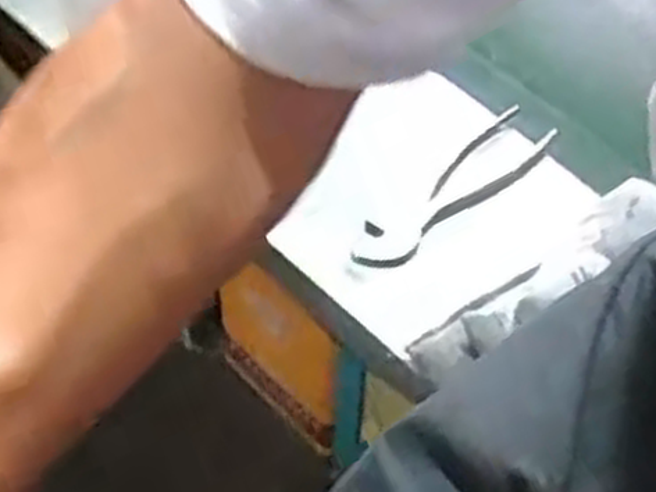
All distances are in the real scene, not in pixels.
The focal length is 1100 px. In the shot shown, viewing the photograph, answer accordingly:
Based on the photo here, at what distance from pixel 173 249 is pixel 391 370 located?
45.5cm

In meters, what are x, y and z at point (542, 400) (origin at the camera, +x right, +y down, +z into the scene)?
(0.111, 0.081, 0.563)

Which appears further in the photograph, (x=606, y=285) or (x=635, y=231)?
(x=635, y=231)

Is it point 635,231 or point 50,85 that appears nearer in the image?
point 50,85

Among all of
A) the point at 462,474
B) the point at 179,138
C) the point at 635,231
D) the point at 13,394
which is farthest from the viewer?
the point at 635,231

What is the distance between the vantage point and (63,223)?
0.309 m

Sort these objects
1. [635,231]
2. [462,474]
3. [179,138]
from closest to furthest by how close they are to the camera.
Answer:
[179,138]
[462,474]
[635,231]

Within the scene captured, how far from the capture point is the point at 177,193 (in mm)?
320

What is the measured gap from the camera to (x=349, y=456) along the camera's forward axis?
1398 mm

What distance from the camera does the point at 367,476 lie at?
60.0 cm

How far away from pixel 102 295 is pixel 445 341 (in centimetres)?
45.5

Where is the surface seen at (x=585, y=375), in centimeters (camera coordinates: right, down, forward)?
(13.3, 6.7, 55.9)

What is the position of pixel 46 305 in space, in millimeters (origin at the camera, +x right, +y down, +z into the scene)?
(-75, 16, 301)

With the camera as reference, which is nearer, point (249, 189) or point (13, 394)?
point (13, 394)

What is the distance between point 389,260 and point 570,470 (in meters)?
0.298

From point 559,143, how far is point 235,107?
57.7cm

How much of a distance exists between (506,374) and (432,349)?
147 mm

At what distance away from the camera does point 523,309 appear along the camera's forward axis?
697 mm

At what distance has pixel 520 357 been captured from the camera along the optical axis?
594mm

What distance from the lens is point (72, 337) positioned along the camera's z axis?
0.301 metres

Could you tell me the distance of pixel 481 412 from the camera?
1.911 feet

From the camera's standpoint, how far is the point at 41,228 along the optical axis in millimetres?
308

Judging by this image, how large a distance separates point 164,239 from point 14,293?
0.142 feet
